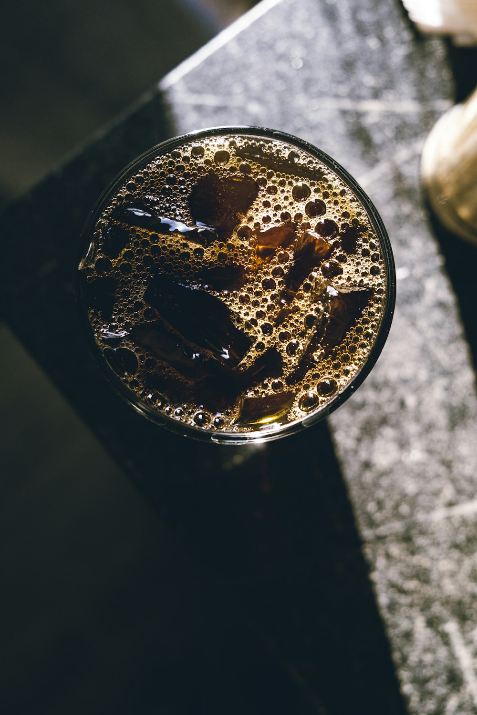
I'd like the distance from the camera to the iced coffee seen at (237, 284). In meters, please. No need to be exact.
The depth is 0.16 m.

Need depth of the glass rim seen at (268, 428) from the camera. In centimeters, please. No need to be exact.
Depth: 16 cm.

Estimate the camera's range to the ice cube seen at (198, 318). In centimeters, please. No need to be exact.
Somewhere near 16 cm.

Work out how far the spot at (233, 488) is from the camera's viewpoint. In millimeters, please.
It's about 208 mm away.

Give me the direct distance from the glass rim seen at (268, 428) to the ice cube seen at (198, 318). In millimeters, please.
About 34 mm.

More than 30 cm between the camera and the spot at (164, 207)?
No

